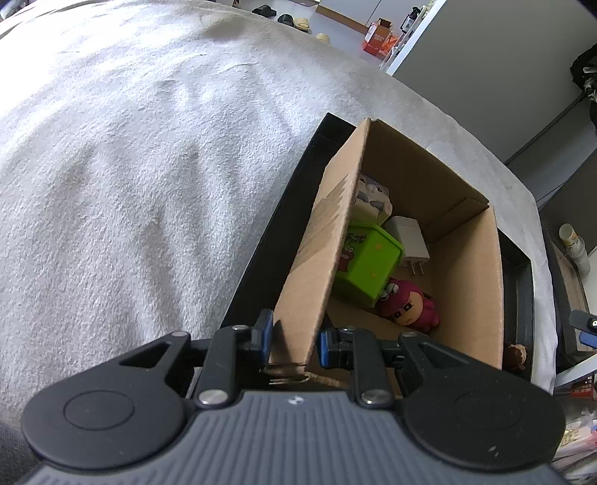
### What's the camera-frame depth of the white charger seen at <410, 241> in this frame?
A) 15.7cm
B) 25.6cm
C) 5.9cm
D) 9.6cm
B

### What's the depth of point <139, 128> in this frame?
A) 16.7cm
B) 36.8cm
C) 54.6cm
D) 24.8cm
D

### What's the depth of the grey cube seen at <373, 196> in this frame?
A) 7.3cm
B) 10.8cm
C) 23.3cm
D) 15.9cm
C

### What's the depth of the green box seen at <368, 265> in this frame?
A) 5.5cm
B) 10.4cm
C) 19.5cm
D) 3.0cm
C

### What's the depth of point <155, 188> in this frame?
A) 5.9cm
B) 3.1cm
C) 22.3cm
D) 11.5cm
C

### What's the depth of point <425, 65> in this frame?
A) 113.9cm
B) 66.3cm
A

